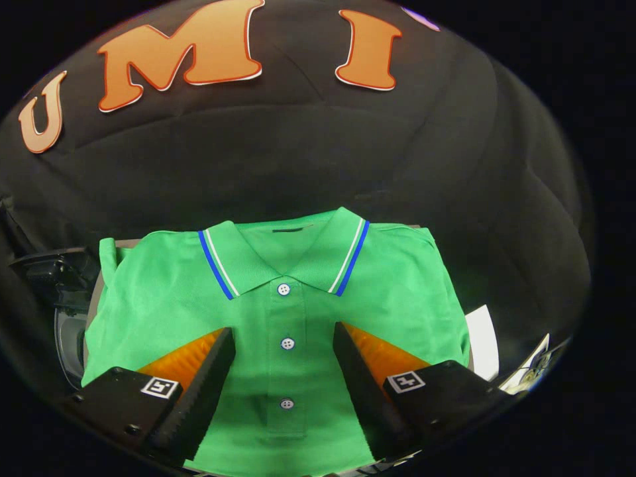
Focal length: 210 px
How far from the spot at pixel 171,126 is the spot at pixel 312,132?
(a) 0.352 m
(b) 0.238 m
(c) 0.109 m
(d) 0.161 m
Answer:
a
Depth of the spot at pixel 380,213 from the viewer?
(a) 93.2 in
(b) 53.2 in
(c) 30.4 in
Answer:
c
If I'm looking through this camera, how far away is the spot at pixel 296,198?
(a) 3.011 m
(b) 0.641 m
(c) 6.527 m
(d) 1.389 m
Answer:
b
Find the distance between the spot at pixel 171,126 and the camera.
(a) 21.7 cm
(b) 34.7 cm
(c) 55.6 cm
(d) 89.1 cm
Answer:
b
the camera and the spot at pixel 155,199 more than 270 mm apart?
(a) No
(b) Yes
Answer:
b
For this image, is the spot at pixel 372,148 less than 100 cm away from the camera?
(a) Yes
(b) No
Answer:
a
